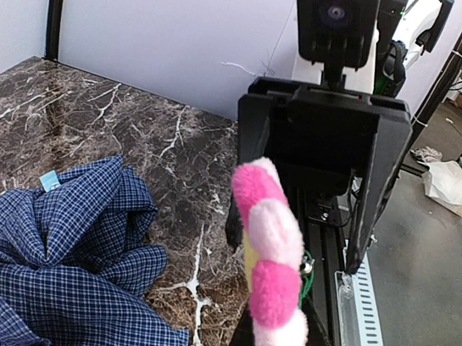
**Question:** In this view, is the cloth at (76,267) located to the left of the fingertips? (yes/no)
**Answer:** Yes.

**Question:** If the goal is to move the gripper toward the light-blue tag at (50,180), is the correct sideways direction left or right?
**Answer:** Left.

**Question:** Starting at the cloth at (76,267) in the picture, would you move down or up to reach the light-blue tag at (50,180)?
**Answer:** Up.

